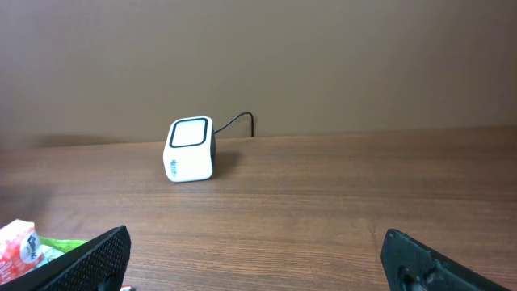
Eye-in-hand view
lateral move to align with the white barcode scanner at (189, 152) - Left by 124 millimeters.
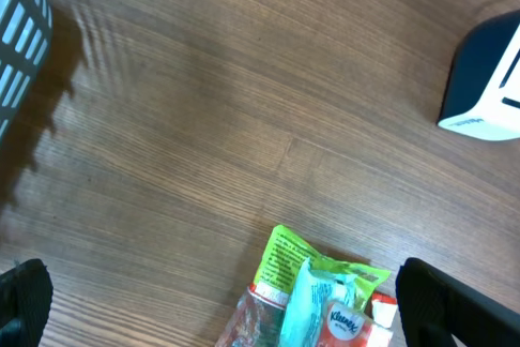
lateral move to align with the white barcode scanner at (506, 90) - Right by 268 millimeters.
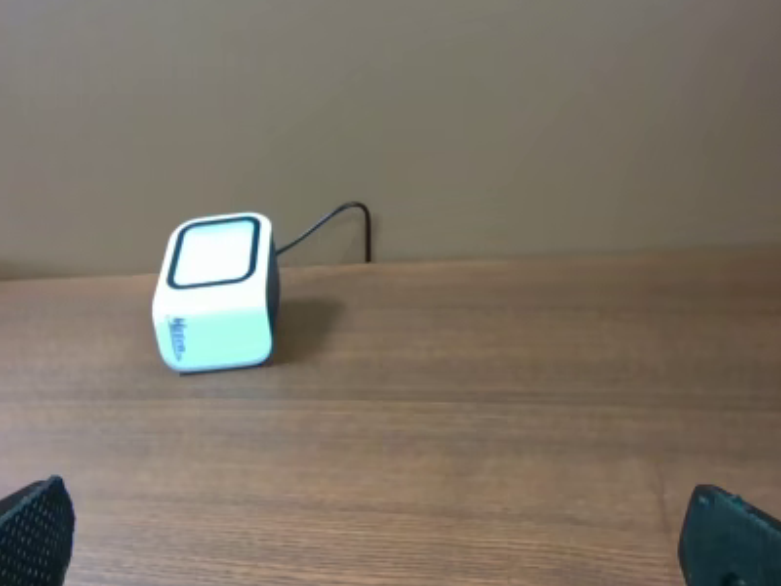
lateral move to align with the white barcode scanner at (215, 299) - Left by 124 millimeters.
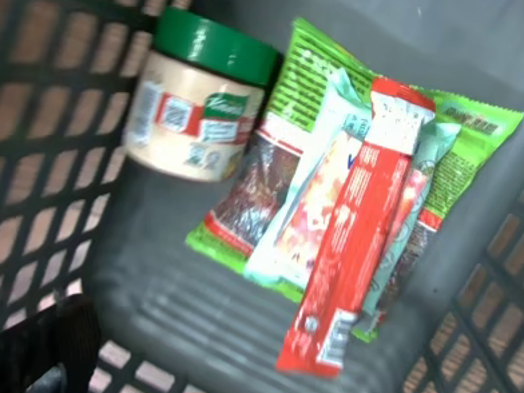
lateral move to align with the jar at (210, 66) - Left by 52 millimeters.
